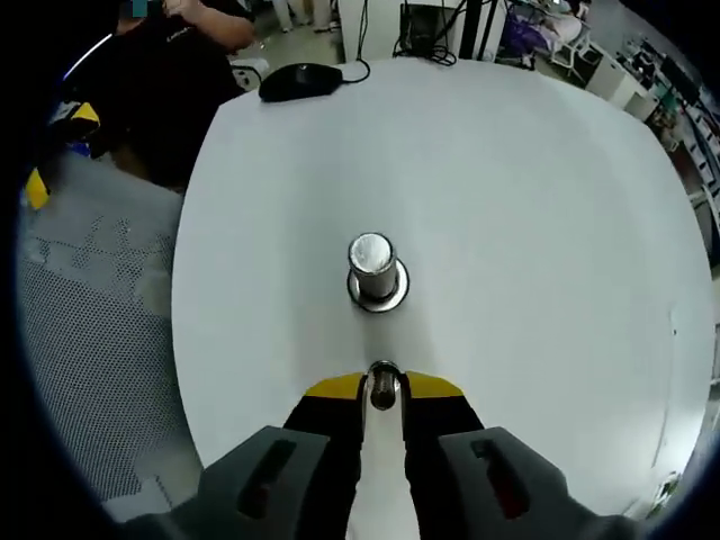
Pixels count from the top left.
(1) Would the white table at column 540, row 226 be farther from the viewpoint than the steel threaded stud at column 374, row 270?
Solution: Yes
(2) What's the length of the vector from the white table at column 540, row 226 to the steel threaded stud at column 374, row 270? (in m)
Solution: Roughly 0.159 meters
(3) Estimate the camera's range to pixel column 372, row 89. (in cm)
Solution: Roughly 21.6 centimeters
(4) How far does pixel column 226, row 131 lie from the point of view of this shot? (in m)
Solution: Roughly 0.220 meters
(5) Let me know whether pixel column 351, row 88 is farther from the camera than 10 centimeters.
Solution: Yes
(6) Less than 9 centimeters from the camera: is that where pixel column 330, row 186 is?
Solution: No
